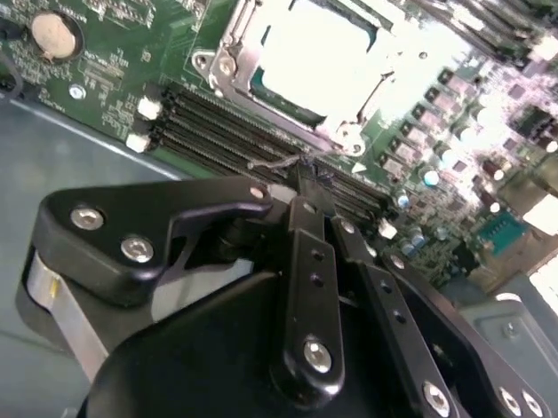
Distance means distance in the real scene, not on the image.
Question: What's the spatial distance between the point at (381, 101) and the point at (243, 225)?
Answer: 11.3 cm

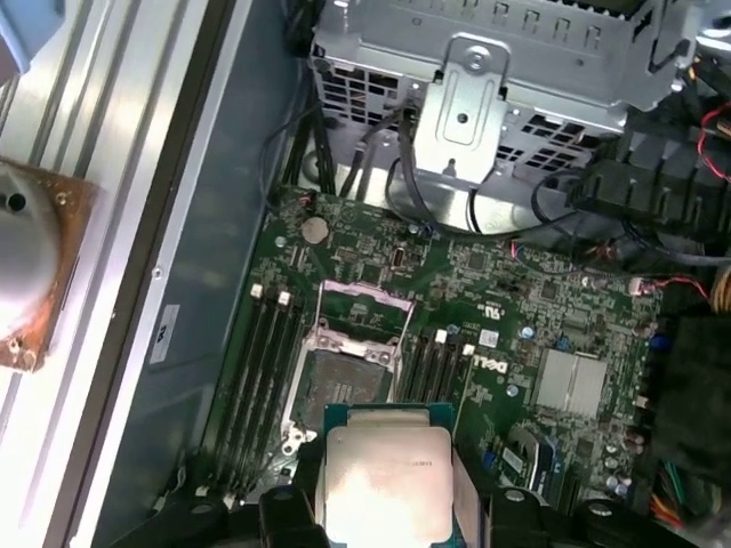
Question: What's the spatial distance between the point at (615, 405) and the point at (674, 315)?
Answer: 7.8 cm

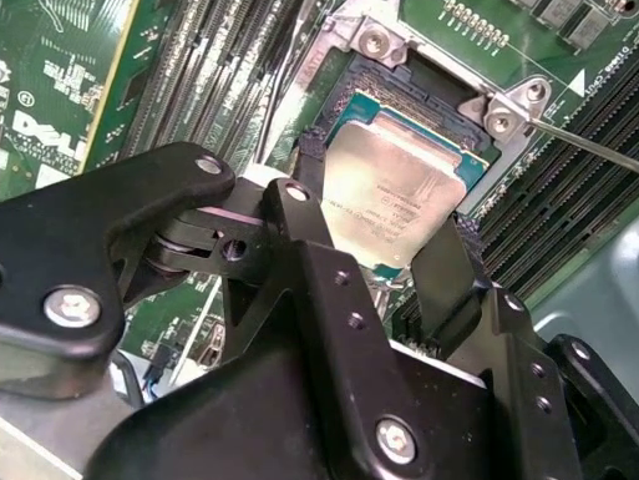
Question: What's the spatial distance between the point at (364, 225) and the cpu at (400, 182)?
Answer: 1.8 cm

